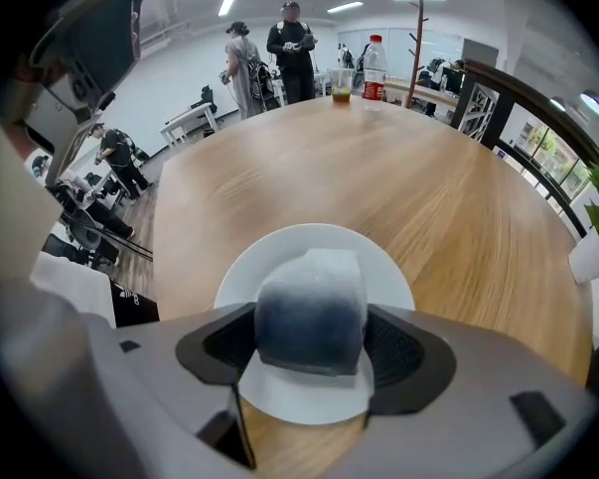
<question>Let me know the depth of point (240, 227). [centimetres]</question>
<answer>17.6</answer>
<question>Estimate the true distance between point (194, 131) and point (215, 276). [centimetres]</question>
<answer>604.2</answer>
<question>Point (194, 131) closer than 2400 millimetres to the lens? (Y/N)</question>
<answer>N</answer>
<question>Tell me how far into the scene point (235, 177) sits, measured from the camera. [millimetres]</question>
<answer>235</answer>
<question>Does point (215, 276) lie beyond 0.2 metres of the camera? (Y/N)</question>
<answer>N</answer>
